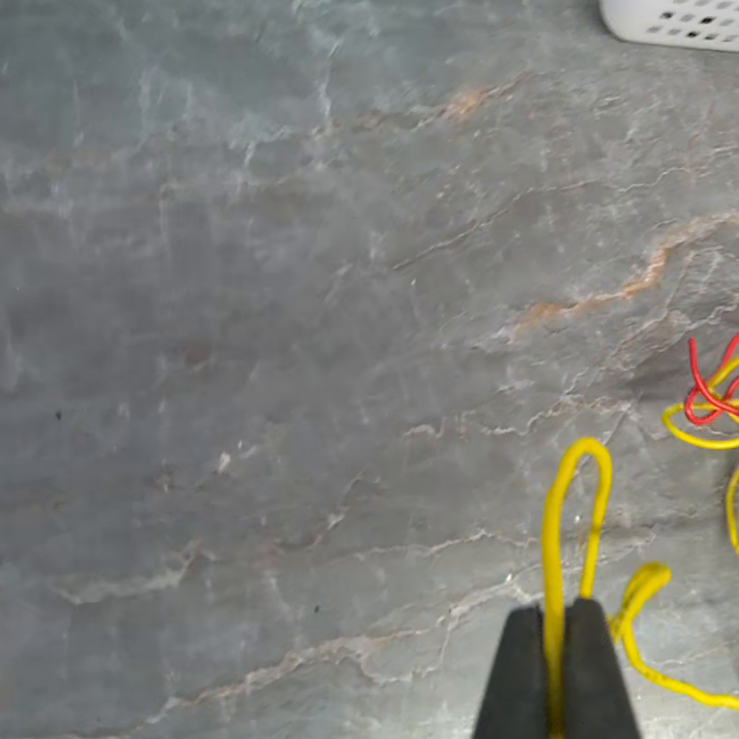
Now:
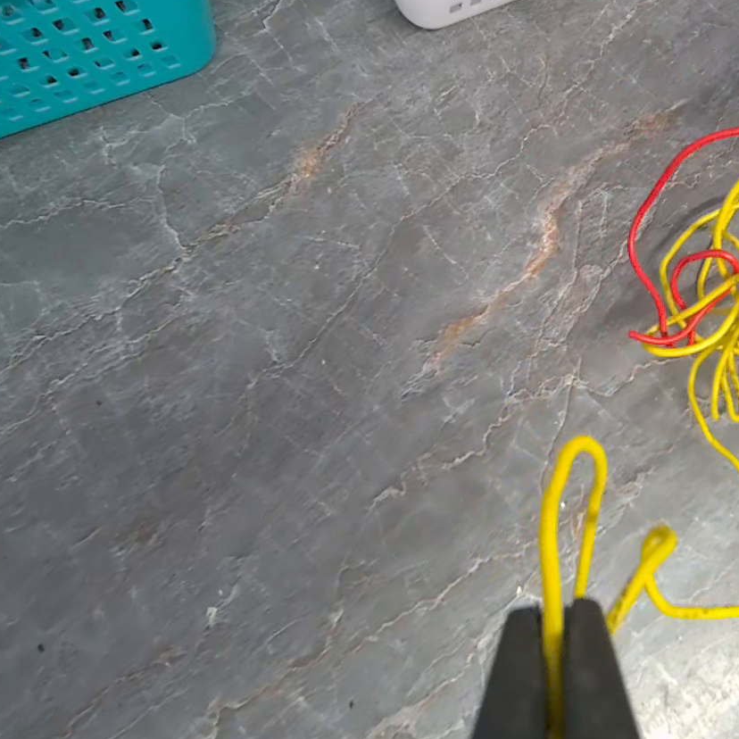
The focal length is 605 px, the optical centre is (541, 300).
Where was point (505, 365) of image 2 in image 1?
[572, 365]
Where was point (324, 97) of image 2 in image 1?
[503, 51]
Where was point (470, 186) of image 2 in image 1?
[601, 191]
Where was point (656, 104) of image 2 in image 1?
out of view
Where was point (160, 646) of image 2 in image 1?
[165, 467]
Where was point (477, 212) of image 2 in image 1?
[598, 216]
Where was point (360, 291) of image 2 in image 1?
[469, 235]
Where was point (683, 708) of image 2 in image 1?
out of view
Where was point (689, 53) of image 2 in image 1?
out of view
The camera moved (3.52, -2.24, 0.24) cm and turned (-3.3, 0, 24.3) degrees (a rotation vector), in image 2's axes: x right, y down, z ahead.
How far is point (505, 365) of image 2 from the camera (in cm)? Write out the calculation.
Match in image 1: (572, 365)
Lens distortion: small
Corrected for the turn = (572, 365) rotated by (3.3, 0, -24.3) degrees = (589, 313)
Disparity in x = 589 - 505 = 84 px
Pixels from centre = 589 - 541 = 48 px
Depth = (focal length × move right - pixels from centre × move ahead) / disparity = (605 × 3.52 - 48 × 0.24) / 84 = (2129.6 - 11.52) / 84 = 2118.08 / 84 = 25.2 cm
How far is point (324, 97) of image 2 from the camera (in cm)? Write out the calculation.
Match in image 1: (503, 51)
Lens distortion: small, but non-square pixels can throw off triangulation
Depth ≈ 28.4 cm
